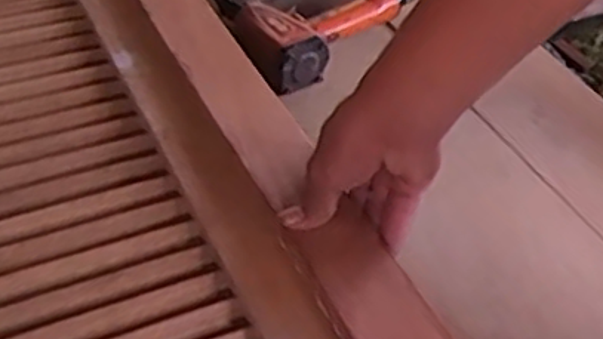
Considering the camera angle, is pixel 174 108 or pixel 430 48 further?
pixel 174 108

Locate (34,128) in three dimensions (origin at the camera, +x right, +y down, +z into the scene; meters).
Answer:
(-0.221, -0.034, 0.673)

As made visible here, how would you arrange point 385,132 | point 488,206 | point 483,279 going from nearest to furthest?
point 385,132
point 483,279
point 488,206

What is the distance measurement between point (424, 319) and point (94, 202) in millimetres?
258

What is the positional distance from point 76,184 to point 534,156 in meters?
0.477

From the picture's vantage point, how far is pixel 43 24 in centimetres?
77.4

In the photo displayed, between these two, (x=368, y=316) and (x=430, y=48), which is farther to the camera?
(x=368, y=316)

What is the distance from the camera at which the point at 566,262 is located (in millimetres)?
770

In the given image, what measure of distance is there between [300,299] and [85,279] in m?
0.150

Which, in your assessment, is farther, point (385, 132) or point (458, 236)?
point (458, 236)

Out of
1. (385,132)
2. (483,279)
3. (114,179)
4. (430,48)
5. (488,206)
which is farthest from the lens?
(488,206)

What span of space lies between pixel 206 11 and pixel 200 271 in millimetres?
331

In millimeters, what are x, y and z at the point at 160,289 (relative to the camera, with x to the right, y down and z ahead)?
(-98, 84, 574)

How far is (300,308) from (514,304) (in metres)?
0.240

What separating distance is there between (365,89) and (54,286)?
0.828ft

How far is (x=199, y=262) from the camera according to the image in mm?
594

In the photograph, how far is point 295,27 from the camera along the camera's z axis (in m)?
0.867

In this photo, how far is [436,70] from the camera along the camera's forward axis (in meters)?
0.460

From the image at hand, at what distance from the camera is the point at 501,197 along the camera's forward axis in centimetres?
83.3

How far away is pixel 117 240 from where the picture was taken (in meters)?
0.598

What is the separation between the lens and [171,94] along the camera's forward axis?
69.4cm

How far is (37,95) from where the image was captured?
0.703 m

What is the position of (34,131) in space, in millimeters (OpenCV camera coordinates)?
(-220, -32, 670)
